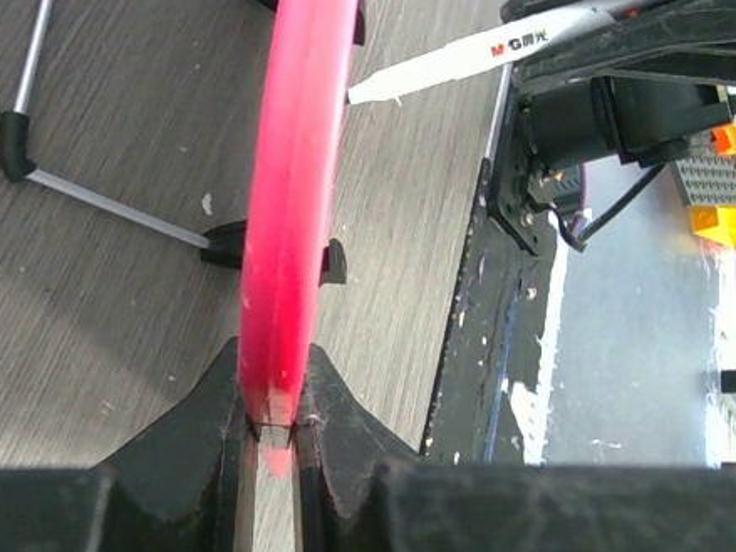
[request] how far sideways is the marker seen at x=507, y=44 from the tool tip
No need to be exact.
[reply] Right 62 millimetres
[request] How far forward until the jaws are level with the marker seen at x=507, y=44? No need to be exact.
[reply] Around 86 millimetres
